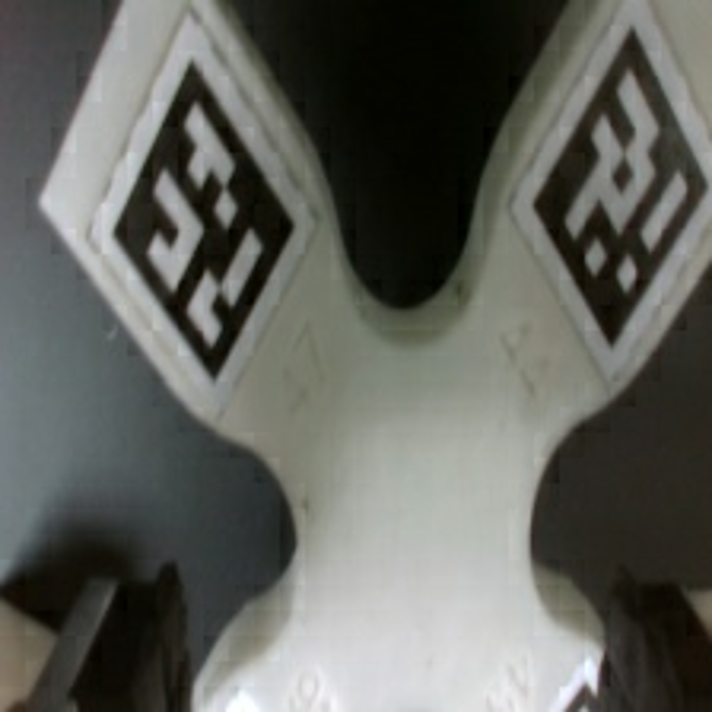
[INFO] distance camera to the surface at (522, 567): 0.088 metres.
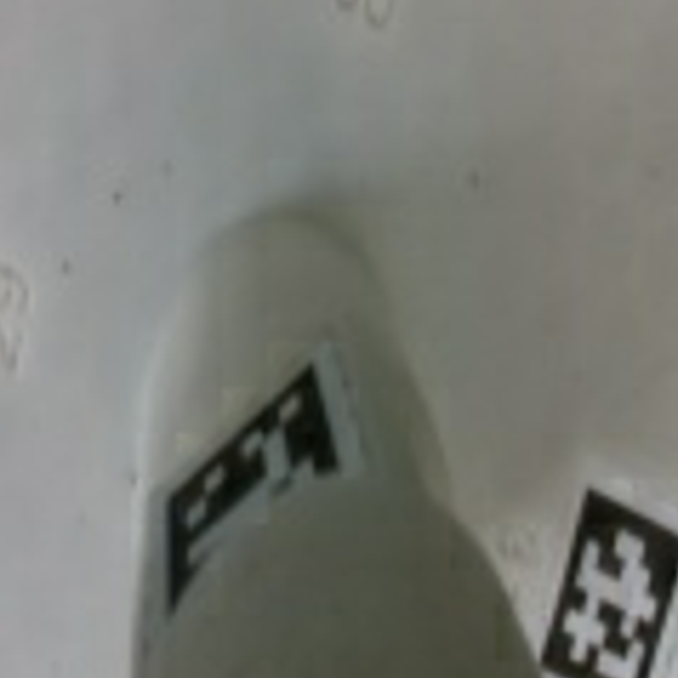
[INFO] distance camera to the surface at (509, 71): 0.138 metres.
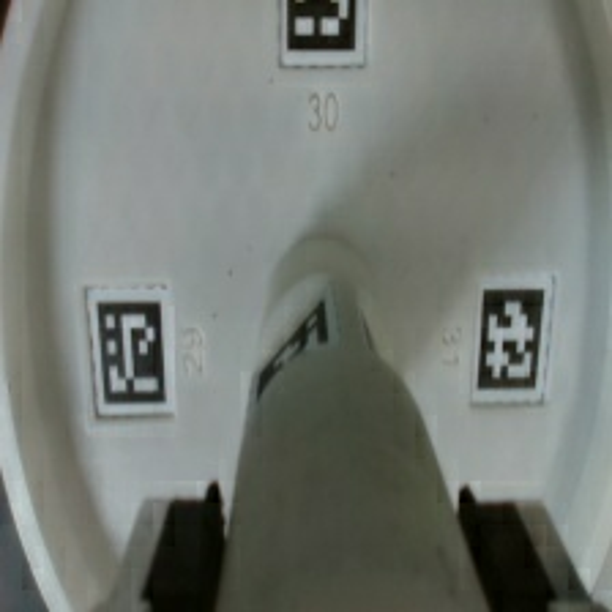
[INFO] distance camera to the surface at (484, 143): 0.132 metres.
